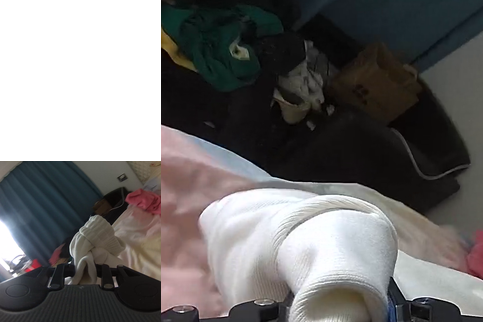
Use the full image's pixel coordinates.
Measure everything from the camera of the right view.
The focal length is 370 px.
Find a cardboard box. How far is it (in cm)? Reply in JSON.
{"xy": [376, 84], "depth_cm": 134.4}
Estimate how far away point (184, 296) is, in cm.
33.9
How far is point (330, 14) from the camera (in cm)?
139.9
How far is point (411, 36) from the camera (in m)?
1.598
